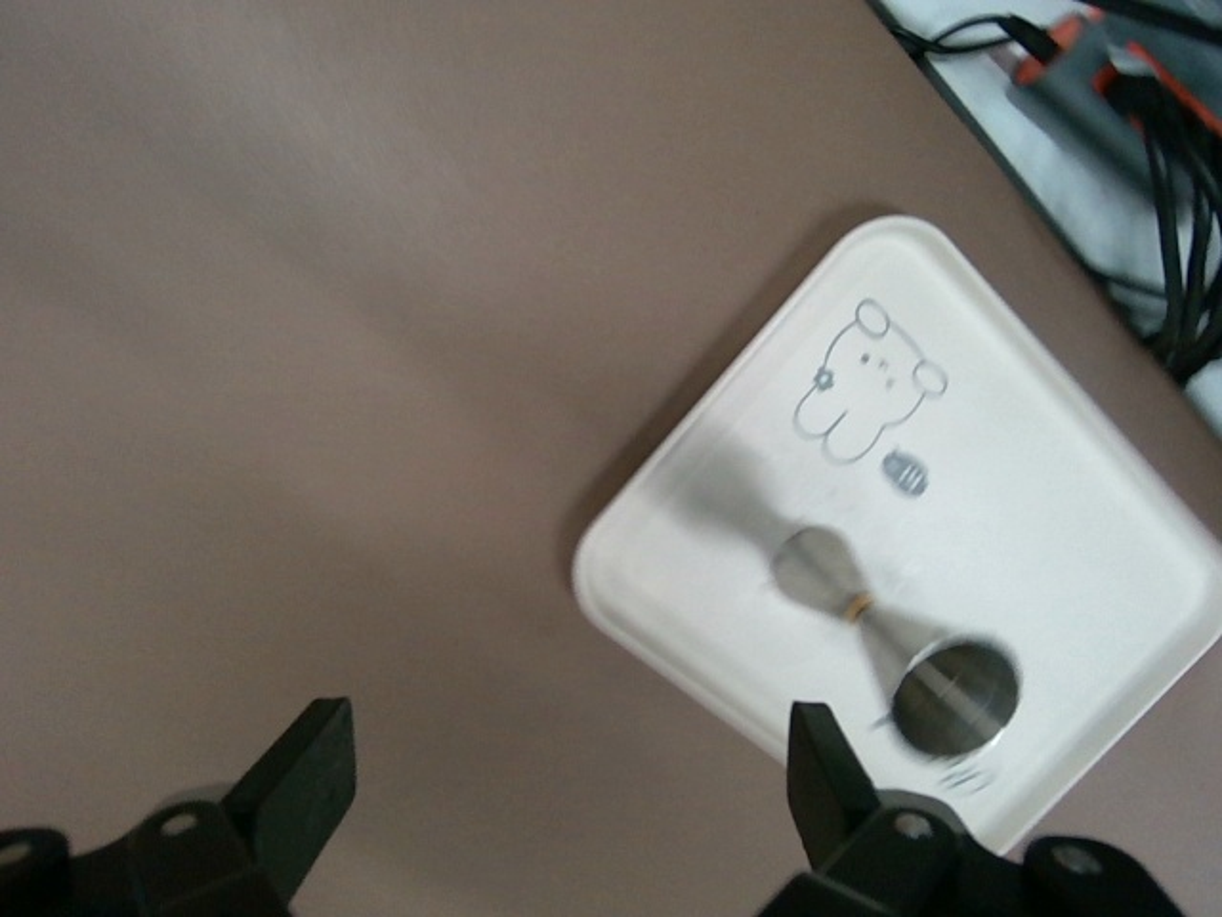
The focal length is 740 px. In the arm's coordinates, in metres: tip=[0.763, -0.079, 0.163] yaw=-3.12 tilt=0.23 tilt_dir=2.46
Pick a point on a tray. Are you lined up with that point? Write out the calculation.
Tray: at (1068, 516)
Spot straight below the gripper: (524, 524)
Offset right in the picture ~ 0.270 m
Offset up in the picture ~ -0.017 m
Picture right, in the arm's axes = (cos(yaw), sin(yaw)) = (cos(-3.12), sin(-3.12)) = (-1.000, -0.022)
Picture up, in the arm's axes = (-sin(yaw), cos(yaw)) = (0.022, -1.000)
Move = offset right * picture right + offset up * picture up = 0.270 * (-1.000, -0.022) + (-0.017) * (0.022, -1.000) = (-0.270, 0.011) m
Target = tip + move = (0.763, -0.079) + (-0.270, 0.011) = (0.493, -0.068) m
Length of the move = sqrt((-0.270)**2 + 0.011**2) = 0.270 m
Lined up (within 0.02 m)? 0.270 >= 0.02, so no
